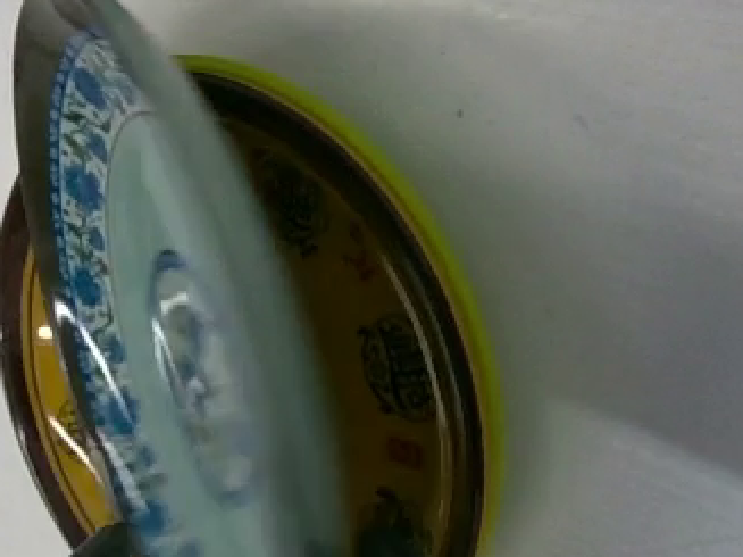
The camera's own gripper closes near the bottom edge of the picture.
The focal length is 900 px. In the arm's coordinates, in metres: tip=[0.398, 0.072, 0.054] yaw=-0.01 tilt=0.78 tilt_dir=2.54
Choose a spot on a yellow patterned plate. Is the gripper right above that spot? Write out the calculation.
Yellow patterned plate: pixel (389, 310)
Where the gripper would land: (402, 434)
Offset right in the image ≈ -0.006 m
Offset up in the image ≈ 0.026 m
Image right, in the arm's axes = (cos(yaw), sin(yaw)) = (cos(-0.01), sin(-0.01)) = (1.000, -0.010)
Image up, in the arm's axes = (-sin(yaw), cos(yaw)) = (0.010, 1.000)
Move = offset right · image right + offset up · image up = -0.006 · (1.000, -0.010) + 0.026 · (0.010, 1.000) = (-0.006, 0.026) m
Goal = tip + move = (0.398, 0.072) + (-0.006, 0.026) = (0.392, 0.098) m
Length of the move = √((-0.006)² + 0.026²) = 0.027 m
Lined up (within 0.02 m)? 0.027 ≥ 0.02, so no
